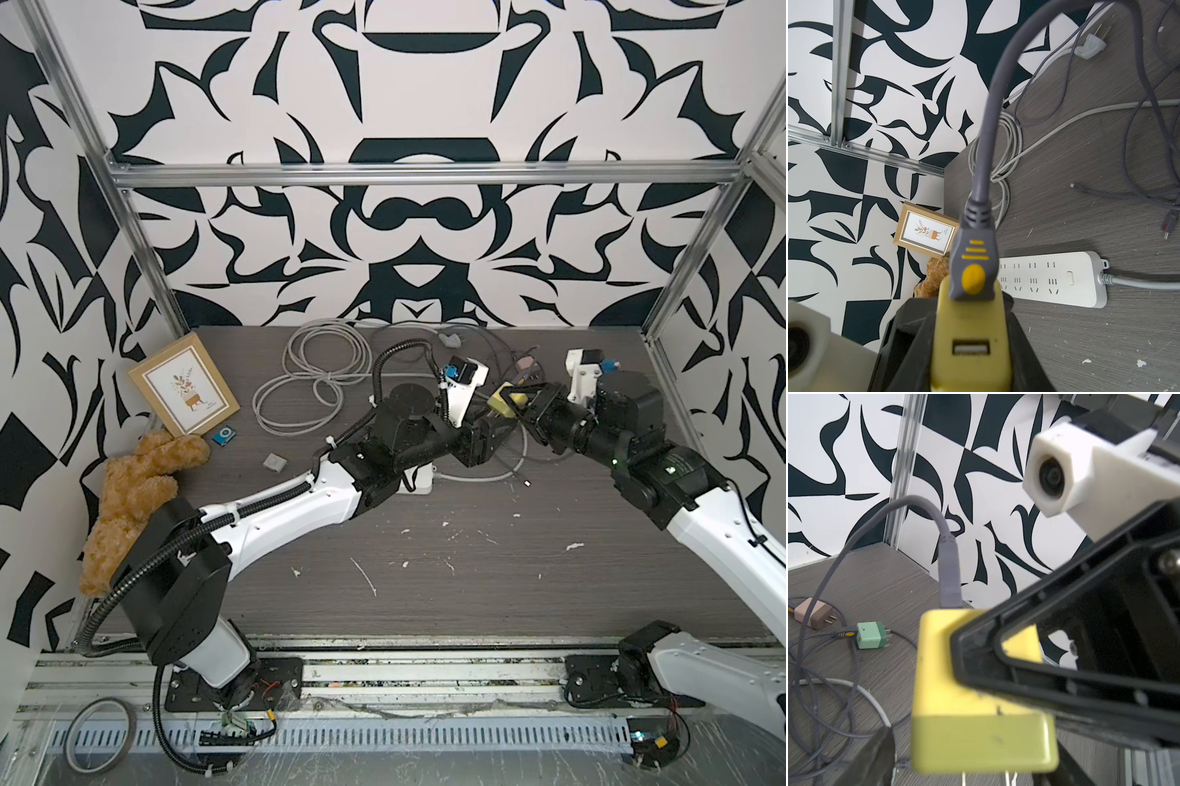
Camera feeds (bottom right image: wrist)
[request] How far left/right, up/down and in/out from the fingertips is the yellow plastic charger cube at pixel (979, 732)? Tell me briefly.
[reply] Go 6 mm to the right, 28 mm up and 17 mm back.
